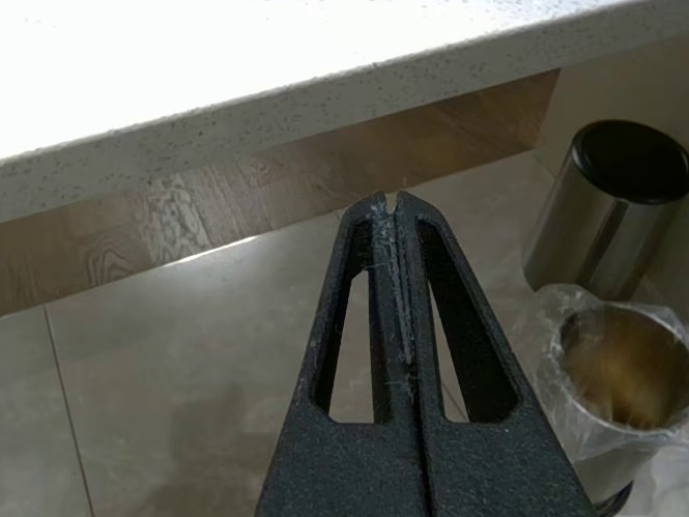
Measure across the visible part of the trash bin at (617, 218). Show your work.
Actual size ≈ 19.4 cm
Edges: (551, 190), (660, 237)
Apparent size = √((660 − 551)² + (237 − 190)²) = 119 px
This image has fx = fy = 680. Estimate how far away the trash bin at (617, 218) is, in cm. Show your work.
Depth = focal length × actual size ÷ apparent size = 680 × 19.4 ÷ 119 = 110.9 cm
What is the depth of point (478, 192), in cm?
151.9
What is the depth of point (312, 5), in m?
0.369
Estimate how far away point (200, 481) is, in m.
1.058
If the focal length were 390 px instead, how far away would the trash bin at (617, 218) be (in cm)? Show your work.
Depth = focal length × actual size ÷ apparent size = 390 × 19.4 ÷ 119 = 63.6 cm
